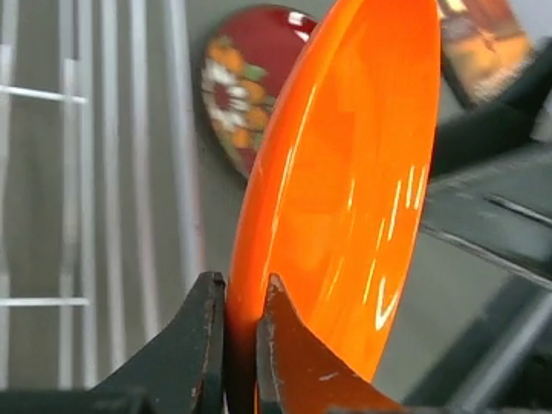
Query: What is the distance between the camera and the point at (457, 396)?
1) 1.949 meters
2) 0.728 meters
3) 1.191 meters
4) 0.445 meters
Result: 4
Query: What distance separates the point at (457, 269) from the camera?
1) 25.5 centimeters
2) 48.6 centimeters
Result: 2
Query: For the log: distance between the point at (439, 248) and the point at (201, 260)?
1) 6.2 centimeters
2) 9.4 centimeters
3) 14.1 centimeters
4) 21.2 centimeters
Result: 4
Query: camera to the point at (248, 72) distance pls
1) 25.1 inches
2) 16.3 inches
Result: 2
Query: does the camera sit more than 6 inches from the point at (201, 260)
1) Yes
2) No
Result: 1
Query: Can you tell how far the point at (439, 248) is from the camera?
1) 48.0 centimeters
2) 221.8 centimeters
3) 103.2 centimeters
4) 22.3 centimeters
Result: 1
